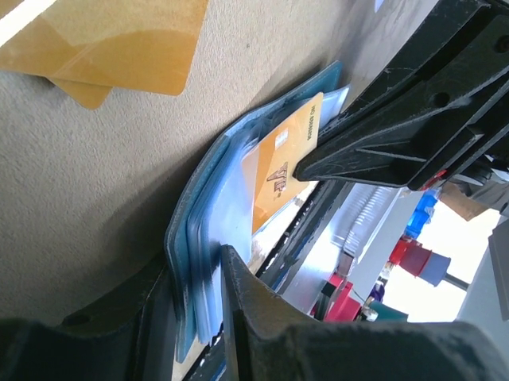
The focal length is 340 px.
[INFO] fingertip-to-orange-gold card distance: 7.0 centimeters
